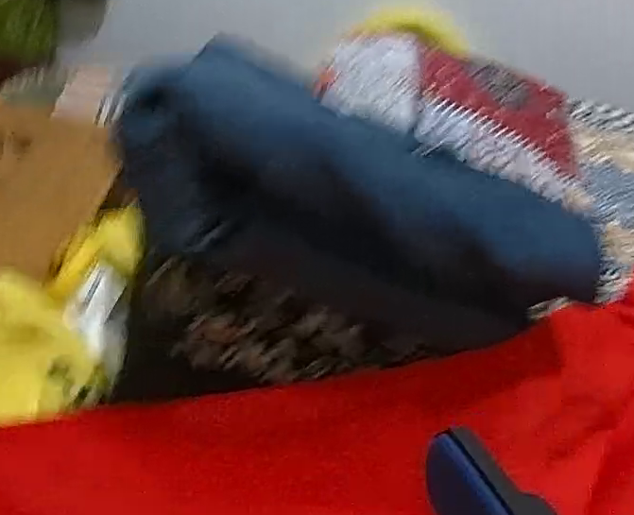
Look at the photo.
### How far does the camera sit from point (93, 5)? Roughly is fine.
roughly 144 centimeters

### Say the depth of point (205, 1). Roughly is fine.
roughly 140 centimeters

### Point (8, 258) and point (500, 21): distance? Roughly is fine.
roughly 126 centimeters

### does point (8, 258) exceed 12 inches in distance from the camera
yes

